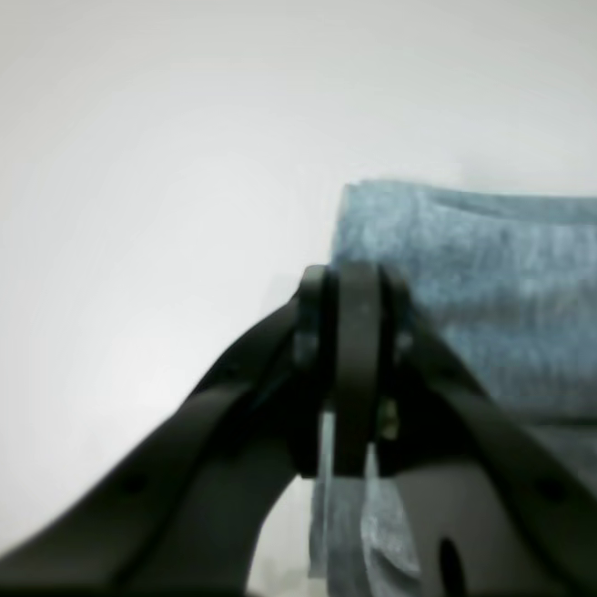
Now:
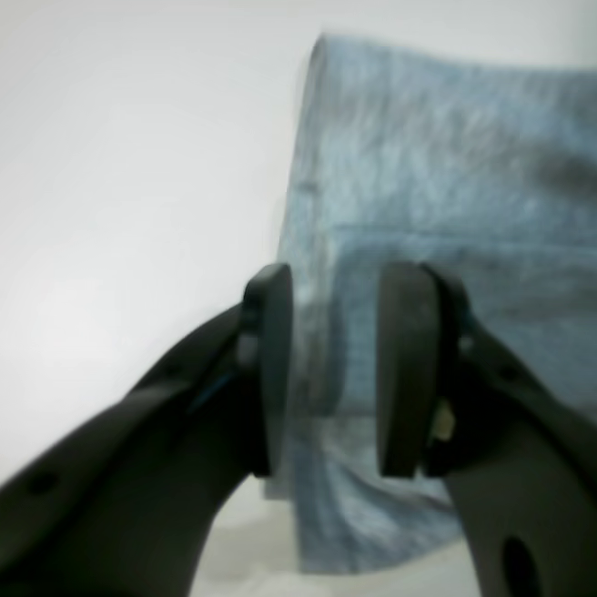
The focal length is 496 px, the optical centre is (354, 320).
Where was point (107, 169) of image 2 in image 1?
[181, 315]
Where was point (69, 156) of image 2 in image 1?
[156, 306]
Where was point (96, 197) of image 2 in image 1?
[172, 335]
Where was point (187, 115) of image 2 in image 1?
[240, 276]
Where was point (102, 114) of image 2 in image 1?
[180, 276]
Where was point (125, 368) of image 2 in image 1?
hidden
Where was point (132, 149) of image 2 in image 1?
[199, 301]
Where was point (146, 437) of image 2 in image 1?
on the gripper
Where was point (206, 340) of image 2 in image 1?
on the gripper
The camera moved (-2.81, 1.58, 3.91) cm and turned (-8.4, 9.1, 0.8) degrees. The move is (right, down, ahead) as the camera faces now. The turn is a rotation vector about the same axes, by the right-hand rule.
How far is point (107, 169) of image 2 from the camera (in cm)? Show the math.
Match in image 1: (181, 315)
Lens distortion: small
Corrected for the turn = (181, 315) rotated by (8.4, -9.1, -0.8) degrees = (83, 242)
Parallax in y = 242 − 169 = 73 px
Pixels from centre = 242 − 320 = -78 px
Depth = (focal length × move down − pixels from centre × move ahead) / parallax = (496 × 1.58 − (-78) × 3.91) / 73 = (783.68 − (-304.98)) / 73 = 1088.66 / 73 = 14.9 cm
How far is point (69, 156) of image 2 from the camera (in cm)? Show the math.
Match in image 1: (156, 306)
Lens distortion: small
Corrected for the turn = (156, 306) rotated by (8.4, -9.1, -0.8) degrees = (53, 232)
Parallax in y = 232 − 156 = 76 px
Pixels from centre = 232 − 320 = -88 px
Depth = (focal length × move down − pixels from centre × move ahead) / parallax = (496 × 1.58 − (-88) × 3.91) / 76 = (783.68 − (-344.08)) / 76 = 1127.76 / 76 = 14.8 cm
